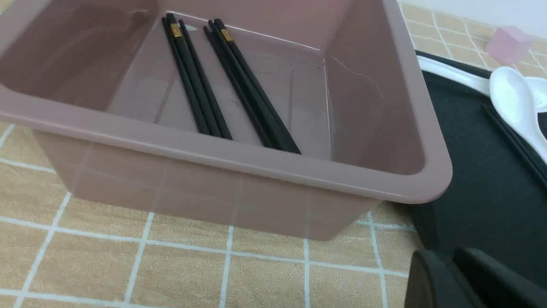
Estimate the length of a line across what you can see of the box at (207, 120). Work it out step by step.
Actual size ~ 20.6 cm
Edges: (1, 120), (437, 120)
Apparent size = 437 - 1 = 436 px
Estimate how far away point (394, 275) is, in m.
0.258
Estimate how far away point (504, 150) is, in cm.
38.9
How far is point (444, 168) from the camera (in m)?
0.205
